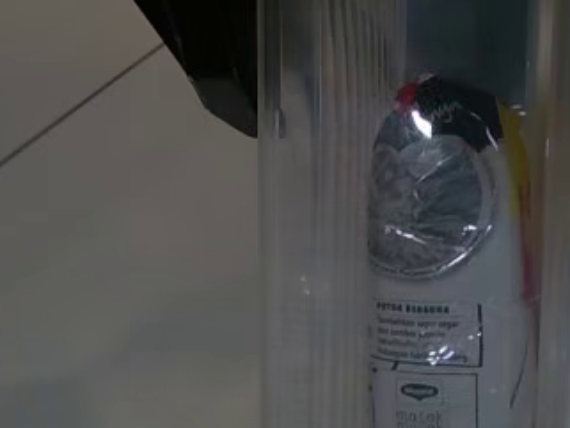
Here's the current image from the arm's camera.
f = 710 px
From where the camera stands, is the point at [217, 61] or the point at [423, 359] closer? Answer: point at [217, 61]
From where the camera stands, is the point at [57, 96] or the point at [247, 98] closer? Answer: point at [247, 98]
Need depth of the point at [235, 61] from the camera. Measure in inches. Leave out the unit. Answer: 3.6
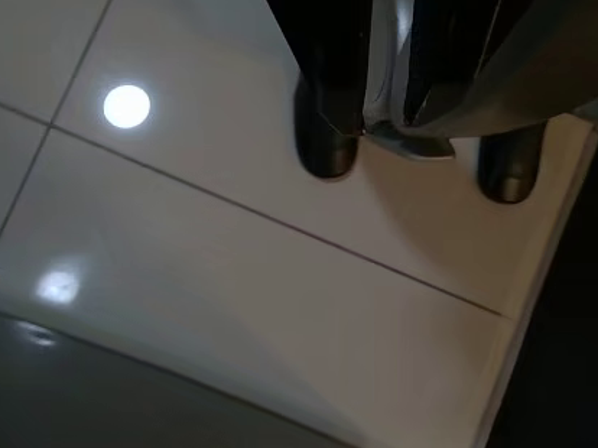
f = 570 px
Need depth of the point at [226, 58] from the camera. Measure in inches. Leave out the unit. Answer: 25.6
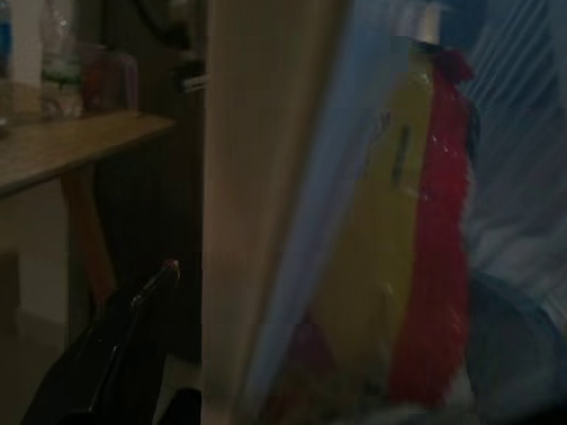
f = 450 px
Need depth of the point at [47, 62] from the camera. Measure in inches. Leave out the unit. Answer: 27.5
